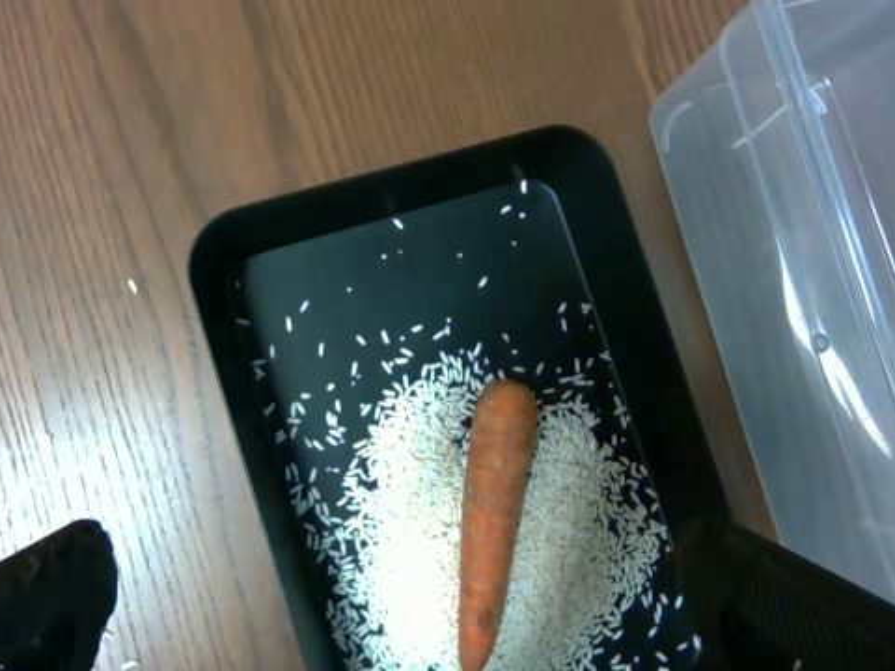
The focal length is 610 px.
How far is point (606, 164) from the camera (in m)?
0.261
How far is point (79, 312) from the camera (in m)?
0.268
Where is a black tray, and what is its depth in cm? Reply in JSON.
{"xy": [310, 243], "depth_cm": 28.1}
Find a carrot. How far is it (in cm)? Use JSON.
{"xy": [506, 422], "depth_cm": 25.9}
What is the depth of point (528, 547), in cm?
28.0
